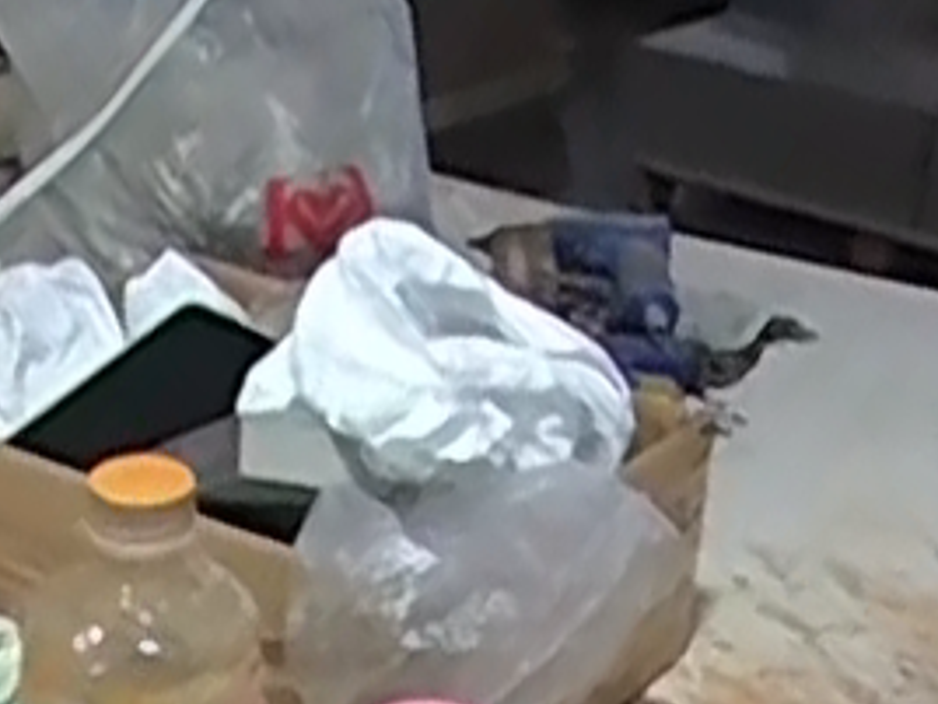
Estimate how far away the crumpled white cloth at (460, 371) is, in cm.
82.8
